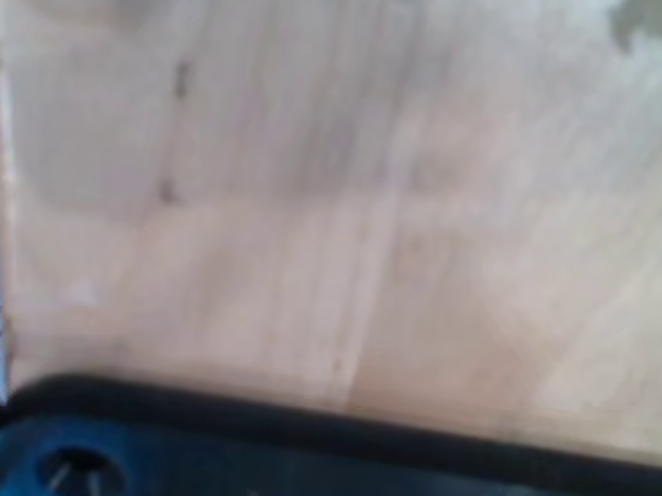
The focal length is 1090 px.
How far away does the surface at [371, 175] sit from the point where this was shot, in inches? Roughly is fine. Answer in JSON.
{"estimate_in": 4}
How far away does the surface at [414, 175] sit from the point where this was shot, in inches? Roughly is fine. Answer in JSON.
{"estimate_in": 4}
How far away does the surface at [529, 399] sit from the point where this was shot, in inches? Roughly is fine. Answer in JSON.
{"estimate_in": 5}
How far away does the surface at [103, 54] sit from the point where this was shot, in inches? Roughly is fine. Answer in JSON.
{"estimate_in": 4}
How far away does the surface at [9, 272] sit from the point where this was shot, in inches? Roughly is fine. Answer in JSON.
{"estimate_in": 5}
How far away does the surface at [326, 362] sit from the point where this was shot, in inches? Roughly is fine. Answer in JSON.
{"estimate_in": 5}
